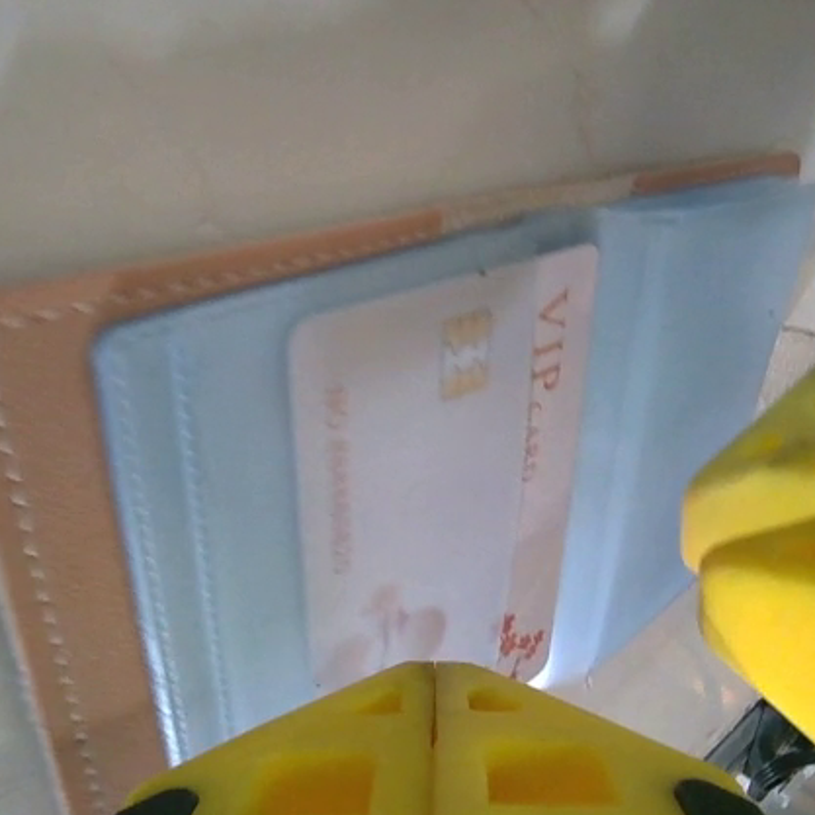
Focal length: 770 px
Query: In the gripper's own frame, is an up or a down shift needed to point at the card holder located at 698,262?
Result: up
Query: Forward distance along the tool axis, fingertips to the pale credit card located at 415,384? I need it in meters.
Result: 0.025 meters
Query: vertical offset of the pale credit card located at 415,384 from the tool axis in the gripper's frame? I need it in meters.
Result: up 0.031 meters
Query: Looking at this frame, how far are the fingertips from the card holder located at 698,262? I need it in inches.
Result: 3.5 inches
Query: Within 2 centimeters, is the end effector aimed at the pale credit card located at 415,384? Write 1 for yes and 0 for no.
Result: 0
